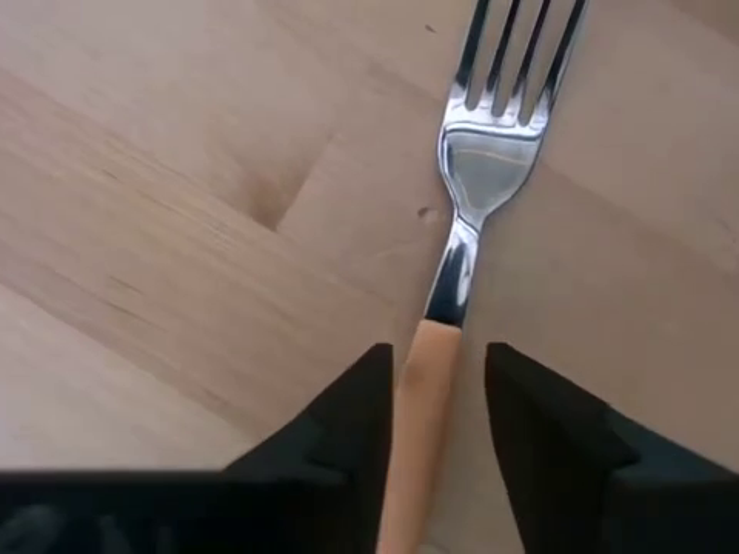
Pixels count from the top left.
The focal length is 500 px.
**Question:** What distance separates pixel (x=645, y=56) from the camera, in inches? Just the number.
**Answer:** 4.6

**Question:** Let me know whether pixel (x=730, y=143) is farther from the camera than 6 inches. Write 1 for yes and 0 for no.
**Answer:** 0

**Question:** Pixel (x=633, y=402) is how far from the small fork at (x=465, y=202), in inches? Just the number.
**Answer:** 2.5

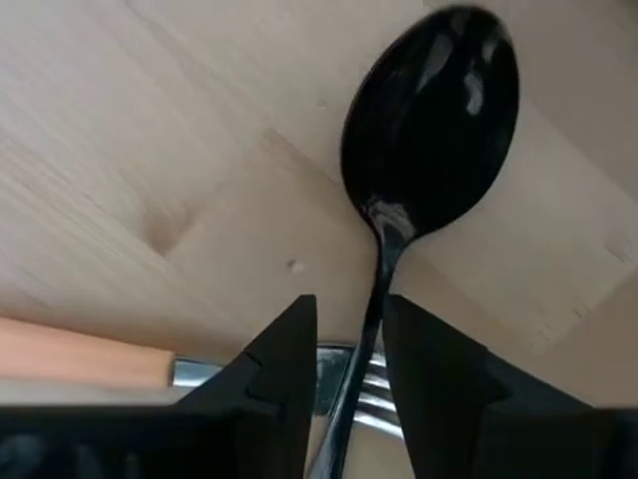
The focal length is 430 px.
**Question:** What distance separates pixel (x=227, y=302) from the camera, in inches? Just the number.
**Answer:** 5.0

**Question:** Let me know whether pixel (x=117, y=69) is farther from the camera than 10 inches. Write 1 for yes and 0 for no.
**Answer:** 0

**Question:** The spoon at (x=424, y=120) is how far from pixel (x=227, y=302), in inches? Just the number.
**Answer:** 2.9

